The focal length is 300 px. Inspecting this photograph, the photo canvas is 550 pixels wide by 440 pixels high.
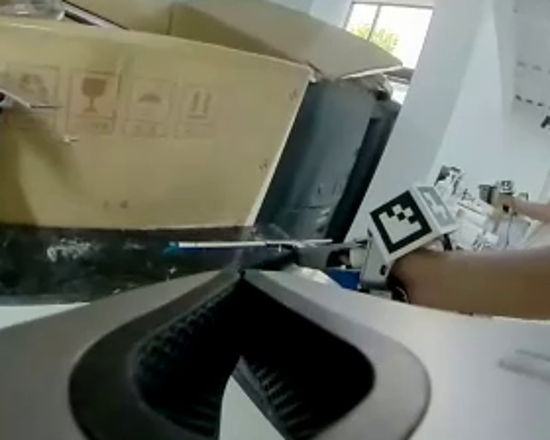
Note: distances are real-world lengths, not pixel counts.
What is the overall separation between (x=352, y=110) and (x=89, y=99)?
1.038 m

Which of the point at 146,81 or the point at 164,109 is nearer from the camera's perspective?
the point at 146,81

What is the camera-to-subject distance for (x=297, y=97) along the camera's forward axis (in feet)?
1.295

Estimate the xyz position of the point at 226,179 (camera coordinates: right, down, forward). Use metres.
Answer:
(-0.070, -0.057, 0.428)

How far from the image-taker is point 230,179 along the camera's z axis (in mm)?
433

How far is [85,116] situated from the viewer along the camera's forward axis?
24.7 cm

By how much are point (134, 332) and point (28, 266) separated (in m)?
0.263

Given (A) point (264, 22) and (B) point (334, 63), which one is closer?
(B) point (334, 63)

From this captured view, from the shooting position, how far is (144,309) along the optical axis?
0.083 m

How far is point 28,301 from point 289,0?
851mm

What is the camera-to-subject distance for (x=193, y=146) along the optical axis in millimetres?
349

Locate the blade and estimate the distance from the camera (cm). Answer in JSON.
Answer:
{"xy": [242, 246], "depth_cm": 47.5}

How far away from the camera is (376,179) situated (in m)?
1.415

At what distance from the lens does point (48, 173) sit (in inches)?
10.32

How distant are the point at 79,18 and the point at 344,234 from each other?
1.475 meters

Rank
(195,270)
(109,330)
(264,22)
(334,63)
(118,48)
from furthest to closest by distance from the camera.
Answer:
(264,22), (334,63), (195,270), (118,48), (109,330)

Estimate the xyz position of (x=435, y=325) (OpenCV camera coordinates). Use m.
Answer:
(0.043, 0.030, 0.079)

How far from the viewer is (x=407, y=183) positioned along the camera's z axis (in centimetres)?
132.1
